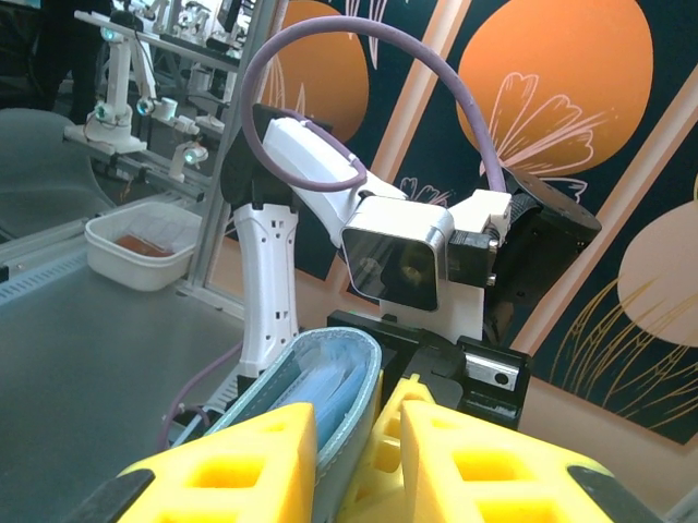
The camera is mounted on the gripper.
Find the depth of point [176, 412]. Use inches. No need to be exact.
22 inches.

Which one is more distant from the lens: point [223, 259] or point [437, 479]?
Point [223, 259].

Which of the two, point [613, 362] or point [133, 352], is further from the camera?
Point [613, 362].

